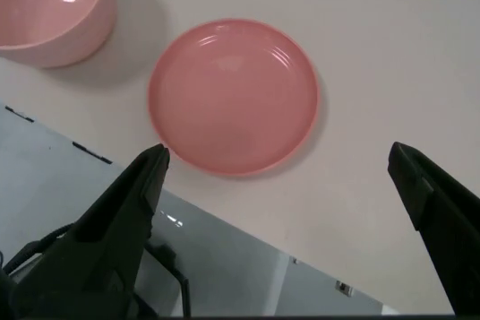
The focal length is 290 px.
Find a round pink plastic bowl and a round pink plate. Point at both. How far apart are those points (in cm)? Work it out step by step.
Round pink plastic bowl: pixel (50, 22), depth ≈ 33.2 cm
Round pink plate: pixel (234, 85), depth ≈ 31.3 cm
Gap in the image plane ≈ 22.5 cm
Depth gap = 33.2 - 31.3 = 1.9 cm
Straight-line distance = sqrt(gap in the image plane^2 + depth gap^2) = sqrt(22.5^2 + 1.9^2) = 22.6 cm
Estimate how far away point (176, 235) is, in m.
1.001
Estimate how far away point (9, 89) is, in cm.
31.3
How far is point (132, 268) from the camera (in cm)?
8.8
